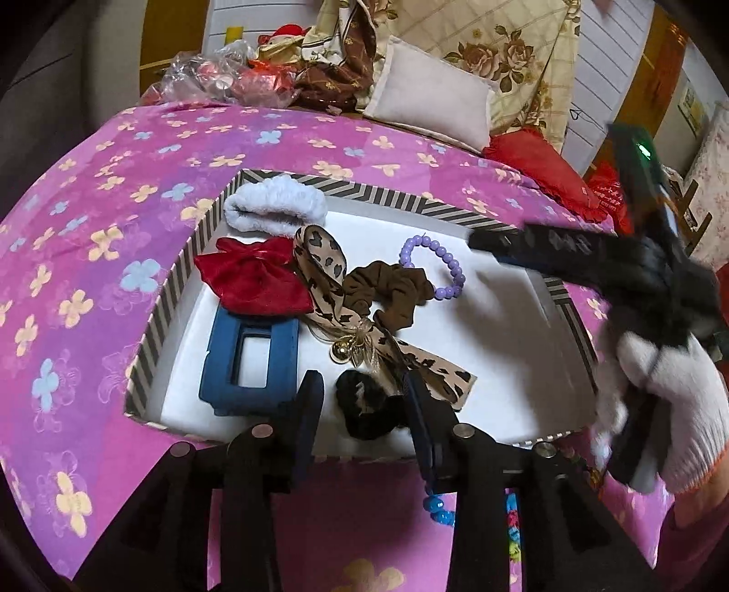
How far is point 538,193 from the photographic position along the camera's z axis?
550 millimetres

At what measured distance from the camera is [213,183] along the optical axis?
0.868ft

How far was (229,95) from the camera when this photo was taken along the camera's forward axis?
0.528 meters

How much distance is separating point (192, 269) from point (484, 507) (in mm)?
195

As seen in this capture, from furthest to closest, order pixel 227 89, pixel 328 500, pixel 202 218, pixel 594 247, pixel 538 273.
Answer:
pixel 227 89 > pixel 538 273 > pixel 202 218 > pixel 328 500 > pixel 594 247

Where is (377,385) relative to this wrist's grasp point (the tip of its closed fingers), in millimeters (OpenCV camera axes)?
(7, 10, 24)

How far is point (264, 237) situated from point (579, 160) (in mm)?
1459

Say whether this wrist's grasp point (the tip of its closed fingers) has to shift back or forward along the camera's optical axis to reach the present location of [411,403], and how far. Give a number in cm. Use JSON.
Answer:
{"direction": "back", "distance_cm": 3.0}

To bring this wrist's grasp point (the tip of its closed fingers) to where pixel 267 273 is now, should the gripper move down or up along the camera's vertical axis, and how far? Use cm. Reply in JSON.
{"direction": "up", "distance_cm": 5.3}

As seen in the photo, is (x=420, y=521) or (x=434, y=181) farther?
(x=434, y=181)

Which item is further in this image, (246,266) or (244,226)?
(244,226)

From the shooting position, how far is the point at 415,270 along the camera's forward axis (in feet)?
0.591

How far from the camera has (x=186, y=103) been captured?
1.405 ft

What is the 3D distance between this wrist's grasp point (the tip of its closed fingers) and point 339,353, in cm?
3.9

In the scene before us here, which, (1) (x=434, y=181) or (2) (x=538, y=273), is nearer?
(2) (x=538, y=273)

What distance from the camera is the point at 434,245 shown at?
0.263 metres

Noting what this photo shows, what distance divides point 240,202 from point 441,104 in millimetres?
778

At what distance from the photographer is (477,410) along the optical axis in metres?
0.174

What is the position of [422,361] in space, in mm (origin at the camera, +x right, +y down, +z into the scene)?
(31, 30, 148)

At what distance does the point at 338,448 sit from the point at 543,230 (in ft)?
0.521

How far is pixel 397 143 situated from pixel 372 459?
50.8 centimetres

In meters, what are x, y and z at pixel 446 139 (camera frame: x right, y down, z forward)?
(0.241, -0.496, 0.702)

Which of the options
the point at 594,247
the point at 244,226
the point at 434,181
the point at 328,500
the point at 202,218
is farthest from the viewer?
the point at 434,181

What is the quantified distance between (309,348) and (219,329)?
5.9 centimetres

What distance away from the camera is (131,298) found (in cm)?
15.8

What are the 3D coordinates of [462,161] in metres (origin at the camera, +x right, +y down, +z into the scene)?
(0.194, -0.287, 0.480)

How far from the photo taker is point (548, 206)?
20.10 inches
